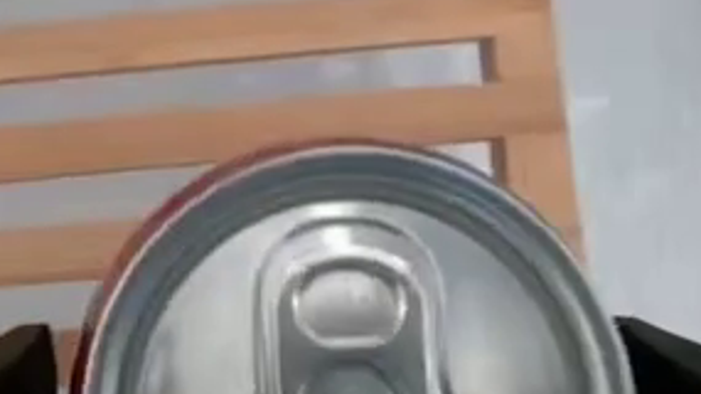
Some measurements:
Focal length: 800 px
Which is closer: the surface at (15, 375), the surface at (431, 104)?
The surface at (15, 375)

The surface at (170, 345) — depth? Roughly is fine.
84 millimetres

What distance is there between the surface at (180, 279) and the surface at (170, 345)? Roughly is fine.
7 millimetres

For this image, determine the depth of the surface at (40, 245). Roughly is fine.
200 millimetres

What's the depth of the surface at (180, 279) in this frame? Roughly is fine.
85 millimetres

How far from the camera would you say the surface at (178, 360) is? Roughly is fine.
84 millimetres

